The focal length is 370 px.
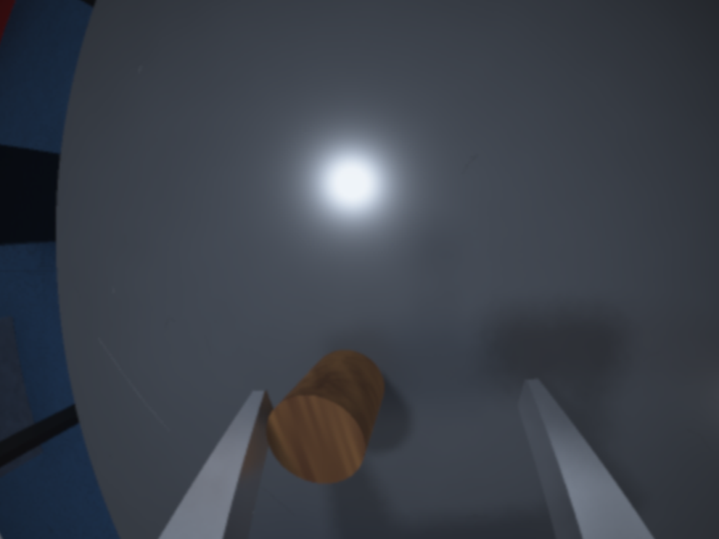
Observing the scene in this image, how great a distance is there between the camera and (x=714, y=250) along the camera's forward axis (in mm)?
110

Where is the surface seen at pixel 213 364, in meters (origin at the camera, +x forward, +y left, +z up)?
(0.155, 0.067, -0.042)

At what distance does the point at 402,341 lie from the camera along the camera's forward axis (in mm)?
139

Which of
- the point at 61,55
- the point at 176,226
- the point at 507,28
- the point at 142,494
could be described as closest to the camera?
the point at 507,28

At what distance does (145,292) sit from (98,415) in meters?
0.098

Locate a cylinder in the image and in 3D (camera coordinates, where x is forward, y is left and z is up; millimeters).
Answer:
(327, 419), at (97, 9, -42)

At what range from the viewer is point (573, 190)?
123 mm

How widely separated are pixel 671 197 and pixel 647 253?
28 millimetres

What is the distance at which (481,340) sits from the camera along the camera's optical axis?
133mm

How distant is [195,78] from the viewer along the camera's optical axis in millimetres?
148

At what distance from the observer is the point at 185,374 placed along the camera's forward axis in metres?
0.159

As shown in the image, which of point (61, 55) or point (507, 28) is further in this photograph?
point (61, 55)

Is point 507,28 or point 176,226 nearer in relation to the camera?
point 507,28

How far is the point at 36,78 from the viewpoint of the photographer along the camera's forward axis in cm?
122.4

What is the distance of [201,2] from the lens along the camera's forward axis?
5.75 inches

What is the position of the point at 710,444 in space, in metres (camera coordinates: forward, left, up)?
(0.112, -0.181, -0.086)

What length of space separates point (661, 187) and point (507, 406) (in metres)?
0.114

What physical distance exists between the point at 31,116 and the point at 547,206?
2.190 meters
